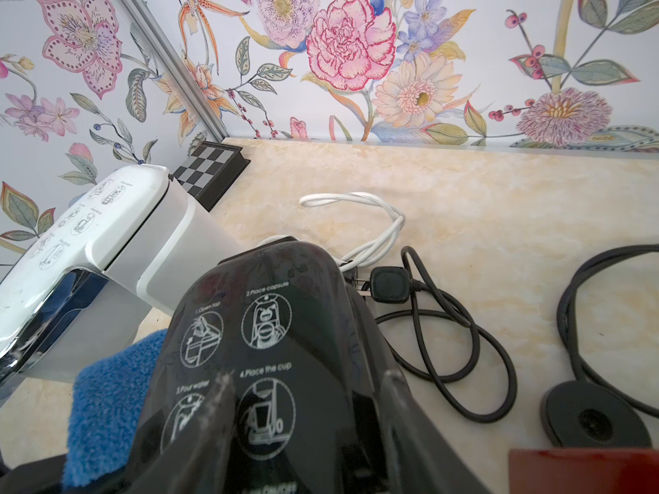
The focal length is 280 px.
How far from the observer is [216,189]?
0.56 m

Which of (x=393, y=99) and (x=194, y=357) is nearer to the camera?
(x=194, y=357)

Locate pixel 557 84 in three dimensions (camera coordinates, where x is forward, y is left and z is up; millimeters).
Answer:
(358, -279, 187)

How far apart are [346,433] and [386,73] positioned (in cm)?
47.1

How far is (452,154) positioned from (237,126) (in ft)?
1.76

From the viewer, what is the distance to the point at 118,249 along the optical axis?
0.676 ft

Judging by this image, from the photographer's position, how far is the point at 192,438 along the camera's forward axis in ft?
0.21

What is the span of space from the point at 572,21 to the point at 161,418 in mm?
477

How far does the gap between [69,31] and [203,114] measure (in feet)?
0.91

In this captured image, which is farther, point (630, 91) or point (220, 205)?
point (220, 205)

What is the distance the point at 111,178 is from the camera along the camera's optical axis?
0.24 metres

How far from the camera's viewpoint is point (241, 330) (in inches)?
4.31

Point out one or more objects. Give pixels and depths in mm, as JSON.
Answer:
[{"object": "red block", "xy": [608, 470], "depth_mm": 140}, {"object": "black coffee machine", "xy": [271, 342], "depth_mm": 102}]

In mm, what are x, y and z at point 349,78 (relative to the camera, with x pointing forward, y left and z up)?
(464, -33, 267)

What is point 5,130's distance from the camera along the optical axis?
421mm

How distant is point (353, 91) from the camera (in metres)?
0.48

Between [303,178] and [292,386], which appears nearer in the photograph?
[292,386]

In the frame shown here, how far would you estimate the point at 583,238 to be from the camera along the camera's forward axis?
32.9cm
